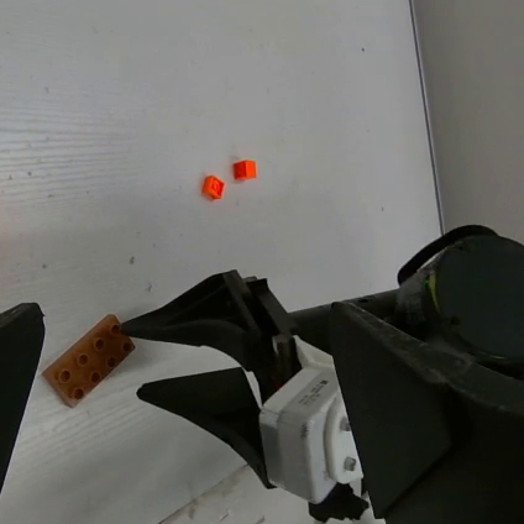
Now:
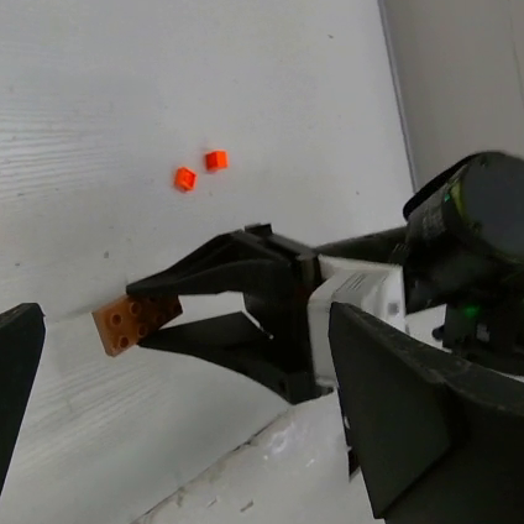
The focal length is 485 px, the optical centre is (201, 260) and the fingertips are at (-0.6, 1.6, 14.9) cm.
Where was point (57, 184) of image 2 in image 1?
[87, 187]
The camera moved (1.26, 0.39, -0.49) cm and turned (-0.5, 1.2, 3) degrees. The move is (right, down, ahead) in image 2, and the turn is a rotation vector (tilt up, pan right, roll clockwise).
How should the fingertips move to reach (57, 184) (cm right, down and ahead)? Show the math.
In image 1: (87, 187)
Lens distortion: small
With the camera's turn undone = (87, 187) rotated by (0.5, -1.2, -3) degrees = (72, 189)
Disparity in x = 72 - 57 = 15 px
Pixels from centre = 72 - 201 = -129 px
Depth = (focal length * move right - pixels from centre * move ahead) / disparity = (485 * 1.26 - (-129) * (-0.49)) / 15 = (611.1 - 63.21) / 15 = 547.89 / 15 = 36.5 cm
Right of the camera = (x - centre x) * depth / focal length = (57 - 201) * 36.5 / 485 = -10.8 cm
Down from the camera = (y - centre y) * depth / focal length = (184 - 260) * 36.5 / 485 = -5.7 cm
From the fingertips = (right, down, depth) - fingertips = (-10.8, -5.7, 36.5) - (-0.6, 1.6, 14.9) = (-10.2, -7.3, 21.6) cm
Is that point where the fingertips would close? no
